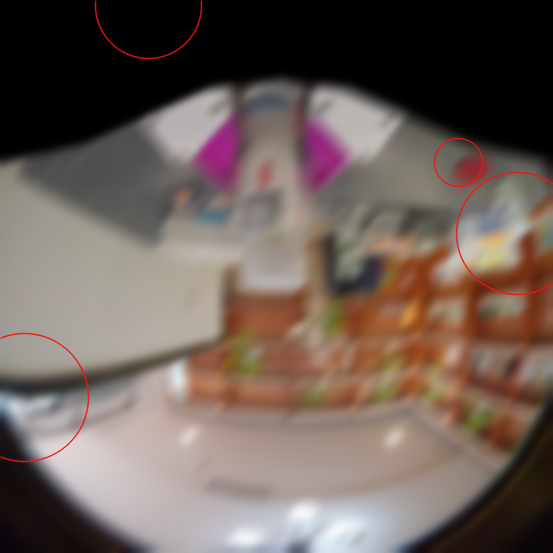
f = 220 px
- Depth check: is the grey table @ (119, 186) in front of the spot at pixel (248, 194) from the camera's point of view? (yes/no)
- No.
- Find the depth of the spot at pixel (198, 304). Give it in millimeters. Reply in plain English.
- About 1048 millimeters.
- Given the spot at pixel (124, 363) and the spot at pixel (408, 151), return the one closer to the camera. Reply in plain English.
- the spot at pixel (408, 151)
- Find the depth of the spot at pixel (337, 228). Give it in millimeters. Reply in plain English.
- I'd estimate 487 millimeters.
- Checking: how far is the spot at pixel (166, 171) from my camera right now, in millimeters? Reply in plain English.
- Roughly 279 millimeters.
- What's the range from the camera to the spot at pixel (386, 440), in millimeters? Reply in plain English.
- It's 1567 millimeters away.
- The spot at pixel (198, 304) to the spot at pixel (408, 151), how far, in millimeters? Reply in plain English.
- Around 1059 millimeters, point to point.
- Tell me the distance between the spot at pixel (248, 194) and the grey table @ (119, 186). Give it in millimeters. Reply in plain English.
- They're about 354 millimeters apart.
